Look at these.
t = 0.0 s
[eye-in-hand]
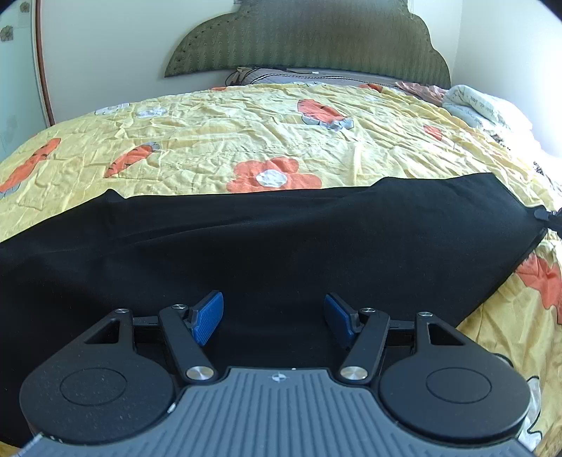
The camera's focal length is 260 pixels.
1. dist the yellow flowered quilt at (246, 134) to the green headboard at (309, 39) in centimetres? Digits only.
129.8
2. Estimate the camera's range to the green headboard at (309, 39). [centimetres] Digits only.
119.0
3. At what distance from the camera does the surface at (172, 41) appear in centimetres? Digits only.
101.3
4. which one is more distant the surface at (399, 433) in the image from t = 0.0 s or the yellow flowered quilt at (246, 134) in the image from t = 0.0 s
yellow flowered quilt at (246, 134) in the image from t = 0.0 s
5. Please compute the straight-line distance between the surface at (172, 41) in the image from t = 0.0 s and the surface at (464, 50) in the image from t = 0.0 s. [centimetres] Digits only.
224.8
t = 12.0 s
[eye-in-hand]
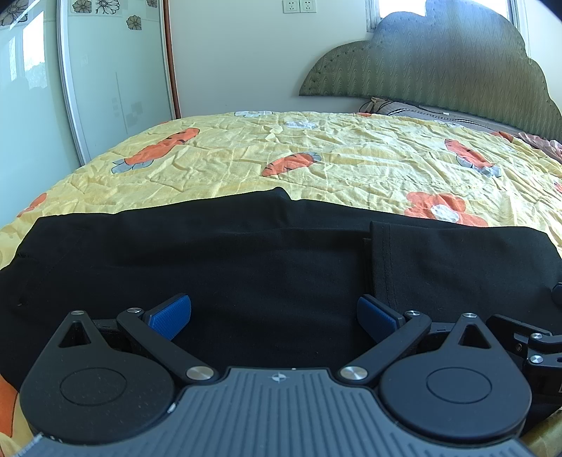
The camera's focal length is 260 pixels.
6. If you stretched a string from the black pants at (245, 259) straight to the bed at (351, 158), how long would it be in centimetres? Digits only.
24.6
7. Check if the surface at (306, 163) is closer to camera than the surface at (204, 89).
Yep
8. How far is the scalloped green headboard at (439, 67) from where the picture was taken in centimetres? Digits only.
103.0
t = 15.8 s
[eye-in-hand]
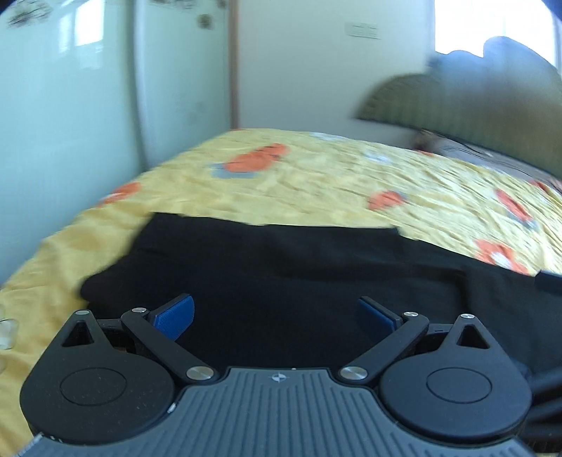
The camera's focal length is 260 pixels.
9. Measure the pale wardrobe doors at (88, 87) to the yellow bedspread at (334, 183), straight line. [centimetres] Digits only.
78.8
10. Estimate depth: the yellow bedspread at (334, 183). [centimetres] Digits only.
43.7
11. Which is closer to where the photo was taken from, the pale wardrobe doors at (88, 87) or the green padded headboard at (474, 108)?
pale wardrobe doors
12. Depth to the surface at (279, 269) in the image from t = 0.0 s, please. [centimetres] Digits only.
17.1
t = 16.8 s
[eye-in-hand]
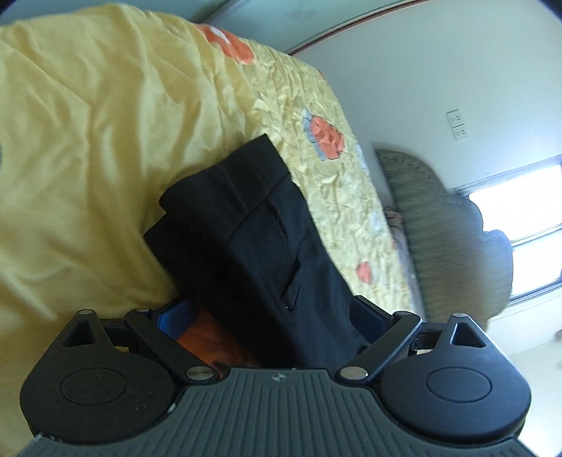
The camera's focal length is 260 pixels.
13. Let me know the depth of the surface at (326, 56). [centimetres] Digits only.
124.9
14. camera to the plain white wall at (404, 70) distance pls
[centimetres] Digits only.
112.8
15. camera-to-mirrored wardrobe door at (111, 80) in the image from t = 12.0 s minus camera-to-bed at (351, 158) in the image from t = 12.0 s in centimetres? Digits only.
45.8
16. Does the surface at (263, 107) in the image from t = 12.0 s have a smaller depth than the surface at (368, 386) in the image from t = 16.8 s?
Nope
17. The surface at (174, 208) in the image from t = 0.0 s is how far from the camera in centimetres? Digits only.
22.2
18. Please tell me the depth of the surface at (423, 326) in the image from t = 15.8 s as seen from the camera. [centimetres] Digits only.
8.0
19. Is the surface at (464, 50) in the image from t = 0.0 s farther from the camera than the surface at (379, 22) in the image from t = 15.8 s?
Yep
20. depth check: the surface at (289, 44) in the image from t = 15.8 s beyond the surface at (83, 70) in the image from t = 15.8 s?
Yep
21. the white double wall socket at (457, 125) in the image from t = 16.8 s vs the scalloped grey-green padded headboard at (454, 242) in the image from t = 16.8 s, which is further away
scalloped grey-green padded headboard
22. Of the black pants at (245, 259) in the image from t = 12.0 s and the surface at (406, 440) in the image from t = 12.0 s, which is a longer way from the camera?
black pants at (245, 259) in the image from t = 12.0 s
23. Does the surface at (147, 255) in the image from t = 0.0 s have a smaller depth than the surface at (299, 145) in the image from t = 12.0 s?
Yep
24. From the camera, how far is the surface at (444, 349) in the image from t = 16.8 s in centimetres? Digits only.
6.5
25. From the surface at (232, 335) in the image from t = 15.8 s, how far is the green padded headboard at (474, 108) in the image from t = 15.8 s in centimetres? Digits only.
167.5
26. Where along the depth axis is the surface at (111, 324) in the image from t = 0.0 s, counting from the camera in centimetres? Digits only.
8.0
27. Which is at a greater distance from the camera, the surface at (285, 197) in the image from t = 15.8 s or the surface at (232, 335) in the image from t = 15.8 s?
surface at (285, 197) in the image from t = 15.8 s
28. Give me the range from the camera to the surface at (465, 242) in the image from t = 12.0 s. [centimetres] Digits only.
17.4
